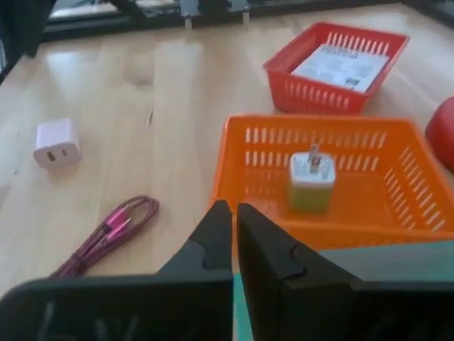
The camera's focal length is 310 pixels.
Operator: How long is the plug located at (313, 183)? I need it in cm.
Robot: 5.5
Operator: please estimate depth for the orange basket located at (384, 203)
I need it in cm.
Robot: 26.2
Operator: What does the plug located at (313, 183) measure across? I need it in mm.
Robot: 33
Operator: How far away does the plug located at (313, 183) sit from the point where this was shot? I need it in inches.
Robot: 9.3
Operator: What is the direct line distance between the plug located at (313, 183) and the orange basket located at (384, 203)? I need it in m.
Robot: 0.076
